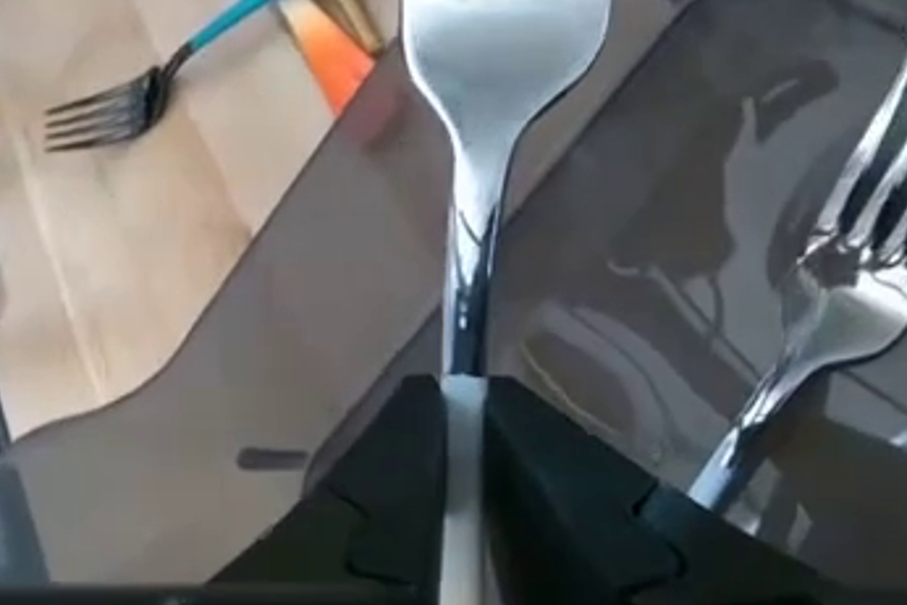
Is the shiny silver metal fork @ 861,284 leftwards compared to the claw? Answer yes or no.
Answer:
No.
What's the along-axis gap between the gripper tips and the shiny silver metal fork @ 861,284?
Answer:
~4.1 cm.
